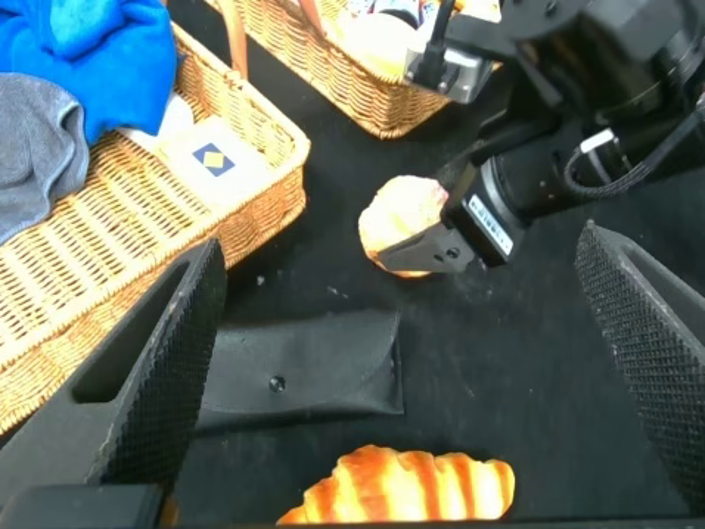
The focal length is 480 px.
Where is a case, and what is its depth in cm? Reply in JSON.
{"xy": [292, 385], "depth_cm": 29.4}
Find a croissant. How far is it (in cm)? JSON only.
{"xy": [401, 487], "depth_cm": 25.9}
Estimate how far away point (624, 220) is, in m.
0.433
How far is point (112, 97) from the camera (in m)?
0.349
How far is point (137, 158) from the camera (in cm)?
39.4
